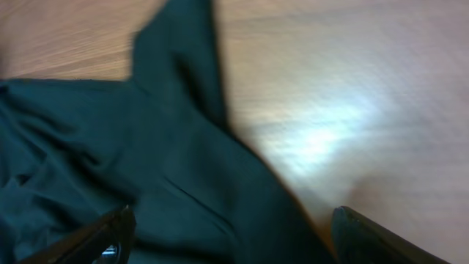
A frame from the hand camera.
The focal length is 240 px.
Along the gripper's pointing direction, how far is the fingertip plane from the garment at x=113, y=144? About 172 mm.
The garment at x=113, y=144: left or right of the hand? Left.
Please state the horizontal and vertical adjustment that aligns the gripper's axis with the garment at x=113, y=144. Left 140 mm, down 57 mm.
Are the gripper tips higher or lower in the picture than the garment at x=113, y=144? Lower.
